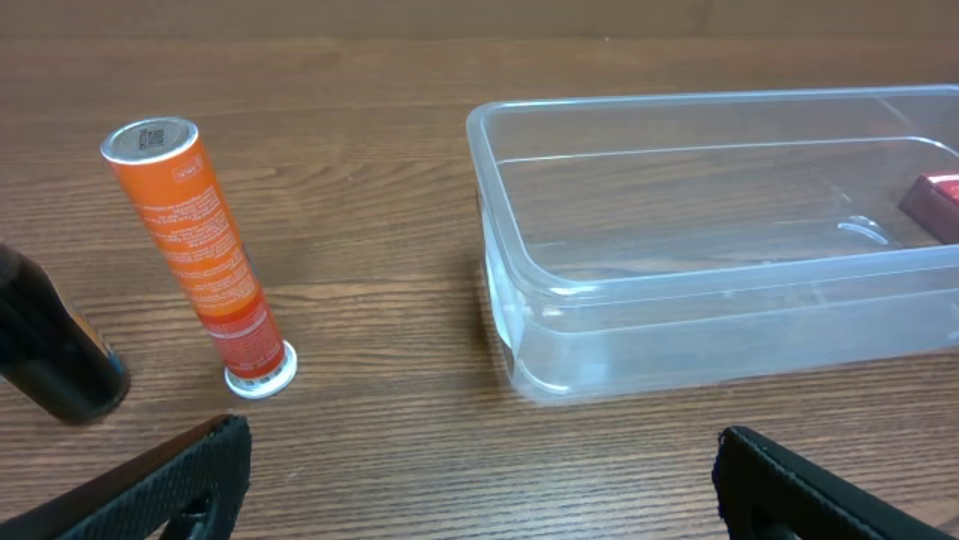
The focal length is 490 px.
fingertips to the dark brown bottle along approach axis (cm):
9.2
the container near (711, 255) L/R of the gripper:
right
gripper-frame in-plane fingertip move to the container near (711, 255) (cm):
right by 15.3, then down by 6.1
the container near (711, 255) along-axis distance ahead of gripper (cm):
22.5
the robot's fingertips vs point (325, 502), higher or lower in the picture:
higher
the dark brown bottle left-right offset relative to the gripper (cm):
left by 17.5
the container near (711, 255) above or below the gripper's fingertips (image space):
above
